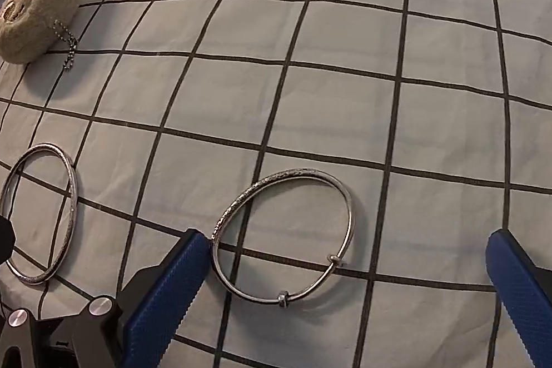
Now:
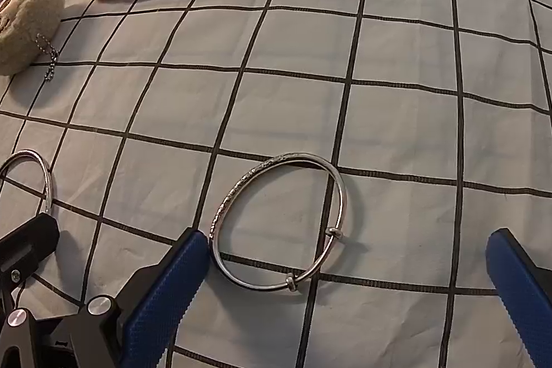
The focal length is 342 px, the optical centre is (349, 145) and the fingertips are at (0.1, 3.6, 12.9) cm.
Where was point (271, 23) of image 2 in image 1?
[314, 15]
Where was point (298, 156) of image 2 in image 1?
[353, 156]
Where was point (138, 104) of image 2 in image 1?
[173, 97]
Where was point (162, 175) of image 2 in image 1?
[204, 174]
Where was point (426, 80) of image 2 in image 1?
[472, 81]
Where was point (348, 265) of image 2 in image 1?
[403, 266]
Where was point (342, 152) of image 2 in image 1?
[395, 151]
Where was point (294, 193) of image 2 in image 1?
[348, 193]
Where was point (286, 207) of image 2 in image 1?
[339, 207]
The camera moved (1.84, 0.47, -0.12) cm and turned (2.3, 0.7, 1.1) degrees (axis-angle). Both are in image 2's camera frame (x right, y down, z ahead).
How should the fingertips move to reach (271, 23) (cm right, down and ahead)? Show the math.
Match in image 1: (314, 15)
Lens distortion: too large to triangulate
Depth by eye ~ 15.5 cm
Right of the camera ~ -3.7 cm
Down from the camera ~ -5.9 cm
From the fingertips = (right, down, depth) - fingertips = (-3.7, -5.9, 15.5) - (0.1, 3.6, 12.9) = (-3.8, -9.5, 2.6) cm
Between the fingers? no
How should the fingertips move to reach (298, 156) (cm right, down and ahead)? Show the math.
Match in image 1: (353, 156)
Lens distortion: small
With the camera's turn undone = (353, 156) rotated by (-2.3, -0.7, -1.1) degrees = (349, 170)
Parallax in x = 349 - 298 = 51 px
Pixels from centre = 349 - 349 = 0 px
Depth = (focal length * move right - pixels from centre * move ahead) / parallax = (342 * 1.84 - 0 * (-0.12)) / 51 = (629.28 - 0) / 51 = 629.28 / 51 = 12.3 cm
Right of the camera = (x - centre x) * depth / focal length = (298 - 349) * 12.3 / 342 = -1.8 cm
Down from the camera = (y - centre y) * depth / focal length = (156 - 145) * 12.3 / 342 = 0.4 cm
From the fingertips = (right, down, depth) - fingertips = (-1.8, 0.4, 12.3) - (0.1, 3.6, 12.9) = (-1.9, -3.2, -0.6) cm
Between the fingers? no
